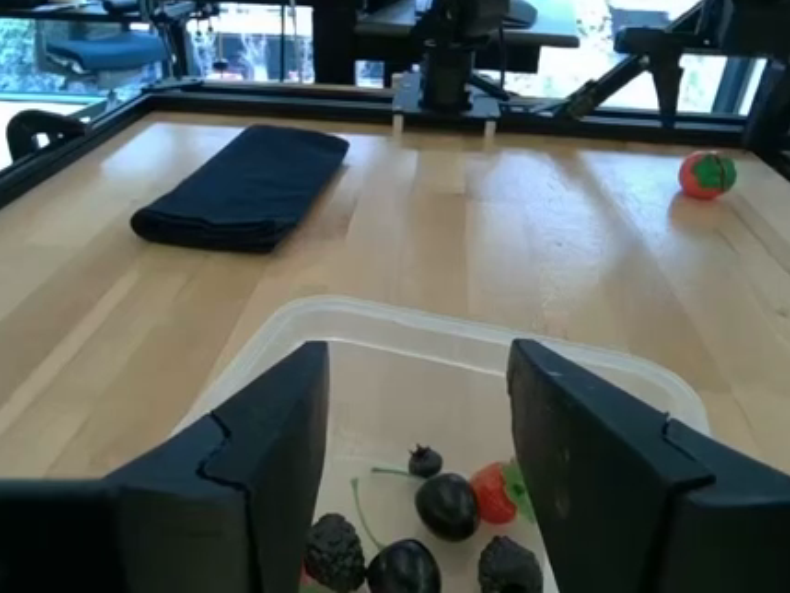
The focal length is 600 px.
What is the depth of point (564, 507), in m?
0.080
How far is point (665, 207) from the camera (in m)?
0.546
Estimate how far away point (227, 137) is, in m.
0.655
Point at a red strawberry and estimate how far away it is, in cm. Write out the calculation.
Pixel: (708, 168)
Endpoints: (708, 151), (708, 197)
Size in the image = 197 - 151 = 46 px
Real size ≈ 4.3 cm
Depth = focal length × real size / size in the image = 600 × 4.3 / 46 = 56.1 cm
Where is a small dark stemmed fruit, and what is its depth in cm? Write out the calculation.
Pixel: (409, 555)
Endpoints: (369, 566), (437, 566)
Size in the image = 437 - 369 = 68 px
Real size ≈ 2.5 cm
Depth = focal length × real size / size in the image = 600 × 2.5 / 68 = 22.1 cm
